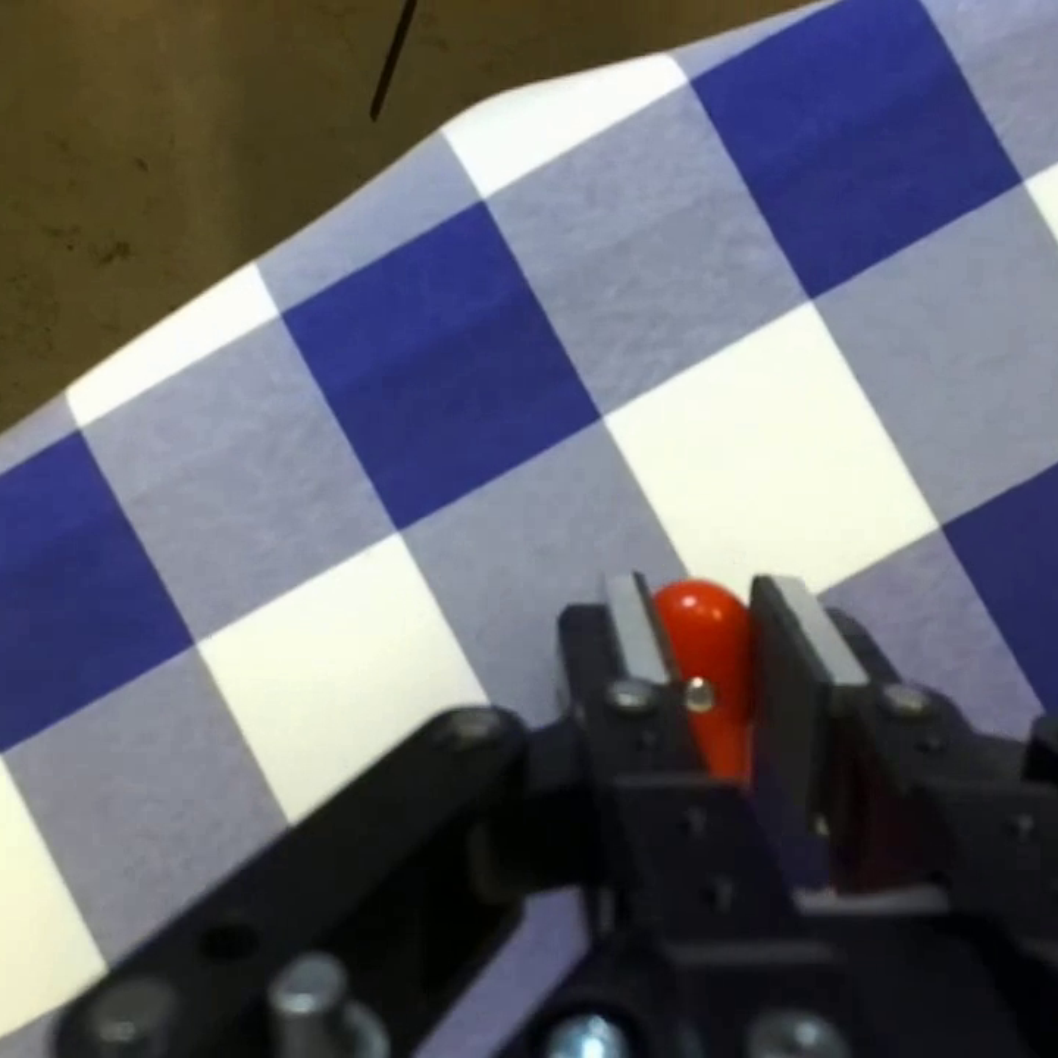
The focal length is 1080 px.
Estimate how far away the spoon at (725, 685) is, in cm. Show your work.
Real size ≈ 3.1 cm
Endpoints: (692, 579), (751, 767)
Apparent size = √((751 - 692)² + (767 - 579)²) = 197 px
Distance = focal length × real size / apparent size = 1080 × 3.1 / 197 = 17.0 cm
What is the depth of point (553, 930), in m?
0.188
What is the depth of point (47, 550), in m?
0.196
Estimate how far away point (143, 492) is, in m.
0.195
